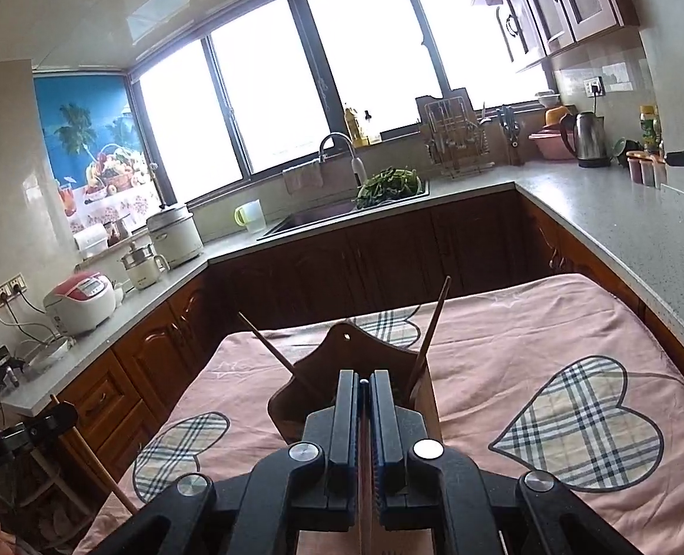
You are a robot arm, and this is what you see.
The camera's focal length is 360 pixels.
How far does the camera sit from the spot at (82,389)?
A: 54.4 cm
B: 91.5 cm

B

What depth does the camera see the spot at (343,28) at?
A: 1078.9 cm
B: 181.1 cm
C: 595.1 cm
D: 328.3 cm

B

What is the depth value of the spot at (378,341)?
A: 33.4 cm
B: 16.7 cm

A

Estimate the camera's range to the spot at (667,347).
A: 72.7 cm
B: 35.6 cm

B

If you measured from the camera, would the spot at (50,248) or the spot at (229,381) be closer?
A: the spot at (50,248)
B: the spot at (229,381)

B

